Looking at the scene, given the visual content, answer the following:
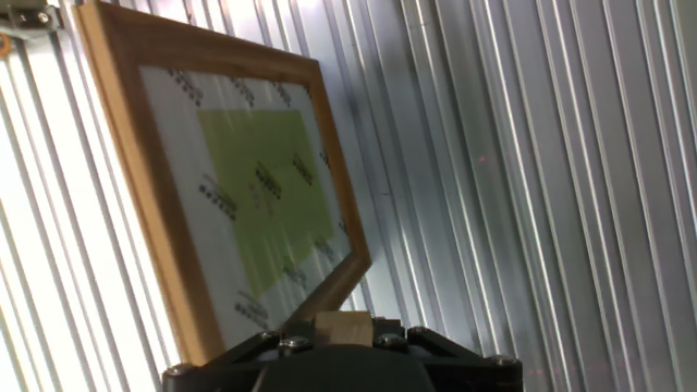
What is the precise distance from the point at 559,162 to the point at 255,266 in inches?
16.32

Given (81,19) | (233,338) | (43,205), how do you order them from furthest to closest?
(43,205) → (233,338) → (81,19)

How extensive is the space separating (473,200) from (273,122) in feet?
0.921

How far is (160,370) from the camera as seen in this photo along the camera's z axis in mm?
613

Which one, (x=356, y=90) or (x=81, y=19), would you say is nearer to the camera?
(x=81, y=19)

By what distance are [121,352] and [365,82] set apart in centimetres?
44.6

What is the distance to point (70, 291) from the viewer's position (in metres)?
0.599

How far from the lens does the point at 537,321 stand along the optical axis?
626mm

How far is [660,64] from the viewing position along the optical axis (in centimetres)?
59.4

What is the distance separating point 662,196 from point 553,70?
209mm

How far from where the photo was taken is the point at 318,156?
55.1cm

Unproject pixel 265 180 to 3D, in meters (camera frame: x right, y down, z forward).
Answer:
(-0.073, -0.010, 0.413)

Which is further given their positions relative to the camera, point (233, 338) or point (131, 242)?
point (131, 242)

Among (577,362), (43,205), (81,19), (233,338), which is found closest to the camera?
(81,19)

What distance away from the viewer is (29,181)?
0.586m

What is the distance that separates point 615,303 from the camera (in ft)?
2.056

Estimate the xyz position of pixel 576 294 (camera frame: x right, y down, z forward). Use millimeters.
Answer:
(284, 130, 624)

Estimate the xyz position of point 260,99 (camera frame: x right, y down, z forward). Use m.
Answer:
(-0.081, -0.083, 0.440)

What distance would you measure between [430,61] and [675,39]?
0.970 feet

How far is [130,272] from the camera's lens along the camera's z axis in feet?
1.967

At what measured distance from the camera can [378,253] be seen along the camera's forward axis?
61.2cm

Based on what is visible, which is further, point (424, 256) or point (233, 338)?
point (424, 256)

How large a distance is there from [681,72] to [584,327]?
1.097 ft
